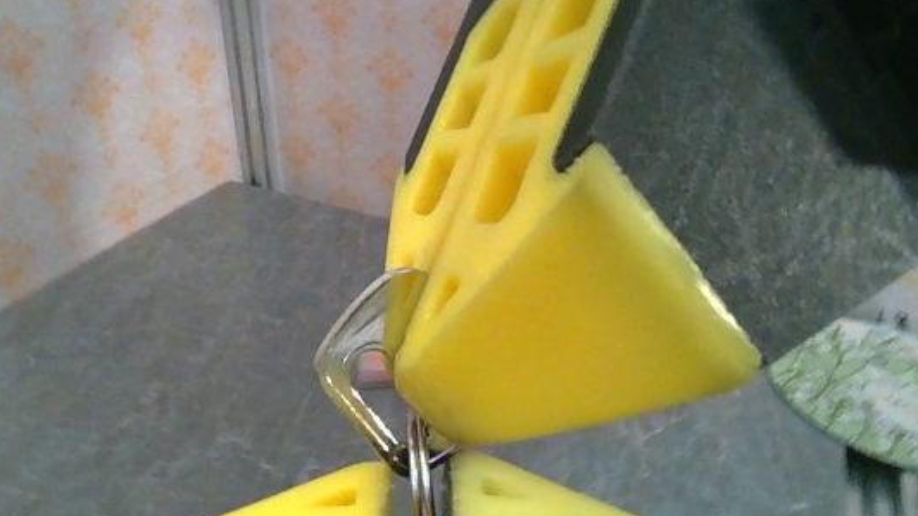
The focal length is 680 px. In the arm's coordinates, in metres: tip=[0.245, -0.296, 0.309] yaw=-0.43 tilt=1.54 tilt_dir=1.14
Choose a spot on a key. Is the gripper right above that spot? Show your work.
Key: pixel (354, 402)
Spot straight below the gripper: (419, 489)
Gap right in the picture ≈ -0.009 m
Gap up in the picture ≈ -0.002 m
Picture right, in the arm's axes = (cos(yaw), sin(yaw)) = (cos(-0.43), sin(-0.43)) = (0.909, -0.417)
Picture up, in the arm's axes = (-sin(yaw), cos(yaw)) = (0.417, 0.909)
Move = gap right * picture right + gap up * picture up = -0.009 * (0.909, -0.417) + (-0.002) * (0.417, 0.909) = (-0.009, 0.002) m
Goal = tip + move = (0.245, -0.296) + (-0.009, 0.002) = (0.236, -0.294) m
Distance to move = sqrt((-0.009)^2 + 0.002^2) = 0.009 m
Lined up (within 0.02 m)? 0.009 < 0.02, so yes
